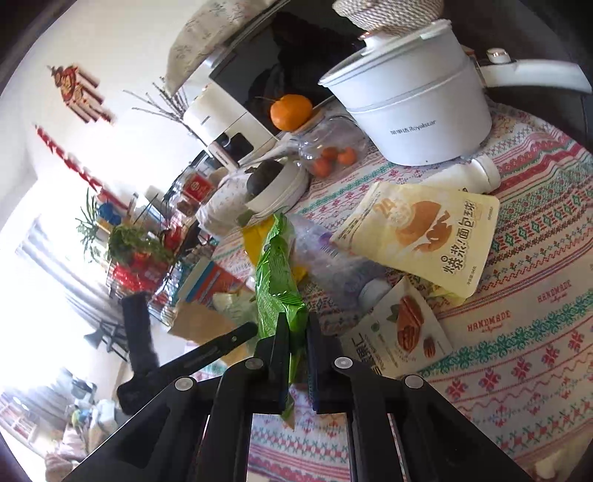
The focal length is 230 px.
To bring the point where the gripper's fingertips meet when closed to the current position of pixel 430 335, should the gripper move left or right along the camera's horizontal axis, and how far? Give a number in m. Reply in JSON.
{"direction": "right", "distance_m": 0.103}

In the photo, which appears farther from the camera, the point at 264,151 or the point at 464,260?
the point at 264,151

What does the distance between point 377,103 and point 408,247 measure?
0.181 m

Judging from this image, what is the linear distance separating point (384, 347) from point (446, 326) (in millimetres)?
60

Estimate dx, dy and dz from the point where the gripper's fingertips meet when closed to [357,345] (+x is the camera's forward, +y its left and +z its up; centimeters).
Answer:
(4.8, -4.8, -3.4)

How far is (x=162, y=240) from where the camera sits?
0.641 meters

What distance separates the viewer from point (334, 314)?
251 mm

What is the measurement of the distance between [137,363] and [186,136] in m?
1.013

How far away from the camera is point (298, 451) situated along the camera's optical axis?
0.172 metres

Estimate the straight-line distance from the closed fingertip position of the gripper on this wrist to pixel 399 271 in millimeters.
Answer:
112

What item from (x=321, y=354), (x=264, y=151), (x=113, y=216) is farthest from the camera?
(x=113, y=216)

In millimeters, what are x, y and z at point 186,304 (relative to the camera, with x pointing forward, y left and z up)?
(281, 152, -60)

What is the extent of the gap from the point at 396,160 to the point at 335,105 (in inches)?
7.24

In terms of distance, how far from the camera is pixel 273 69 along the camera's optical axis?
13.81 inches

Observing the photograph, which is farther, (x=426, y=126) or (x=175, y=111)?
(x=175, y=111)

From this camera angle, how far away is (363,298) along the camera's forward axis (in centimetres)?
19.9

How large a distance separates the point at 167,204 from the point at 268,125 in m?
0.903

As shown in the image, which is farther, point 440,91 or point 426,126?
point 426,126

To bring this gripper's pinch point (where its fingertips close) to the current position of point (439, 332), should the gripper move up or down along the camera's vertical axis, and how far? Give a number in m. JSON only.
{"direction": "down", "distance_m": 0.021}

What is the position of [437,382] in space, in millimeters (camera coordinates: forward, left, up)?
(138, -111, -97)

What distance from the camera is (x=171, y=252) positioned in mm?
633

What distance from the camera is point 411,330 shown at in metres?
0.157

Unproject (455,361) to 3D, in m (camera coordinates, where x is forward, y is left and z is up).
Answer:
(0.137, -0.126, -0.081)

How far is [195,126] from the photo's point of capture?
0.579 m

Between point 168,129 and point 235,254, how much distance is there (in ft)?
2.544

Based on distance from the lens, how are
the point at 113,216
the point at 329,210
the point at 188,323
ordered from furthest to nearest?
the point at 113,216
the point at 329,210
the point at 188,323

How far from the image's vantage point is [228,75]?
364 mm
